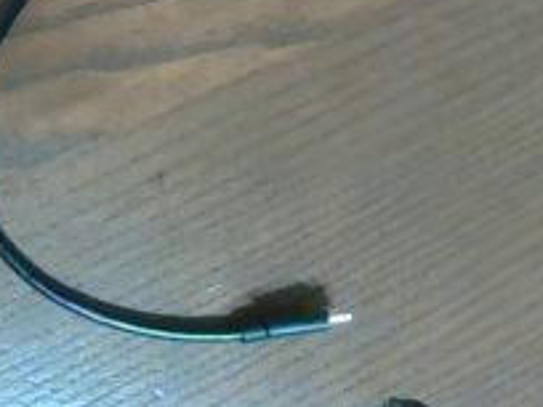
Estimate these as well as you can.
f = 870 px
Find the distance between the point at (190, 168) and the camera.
The point at (190, 168) has a depth from the camera of 9.8 inches.
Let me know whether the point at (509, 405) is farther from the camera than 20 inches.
No.
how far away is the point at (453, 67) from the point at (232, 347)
As the crow flies, the point at (232, 347) to the point at (453, 67) is 4.4 inches.
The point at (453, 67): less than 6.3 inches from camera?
No.
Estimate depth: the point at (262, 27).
Seen from the camera, the point at (262, 27) lies at a depth of 10.2 inches.
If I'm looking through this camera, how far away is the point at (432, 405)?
Looking through the camera, the point at (432, 405) is about 11.1 inches away.
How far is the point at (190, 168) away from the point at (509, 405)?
The distance from the point at (190, 168) to the point at (509, 405) is 5.0 inches.
